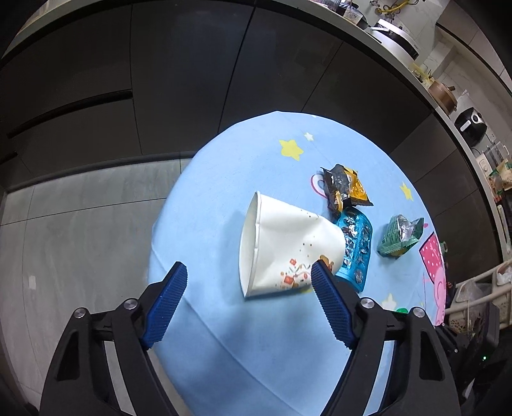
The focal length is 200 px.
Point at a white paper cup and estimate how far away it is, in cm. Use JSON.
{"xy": [283, 239], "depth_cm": 14.9}
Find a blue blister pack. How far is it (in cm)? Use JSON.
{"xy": [356, 227], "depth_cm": 21.6}
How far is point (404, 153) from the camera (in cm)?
112.6
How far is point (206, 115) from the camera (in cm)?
67.4
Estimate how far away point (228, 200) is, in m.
0.197
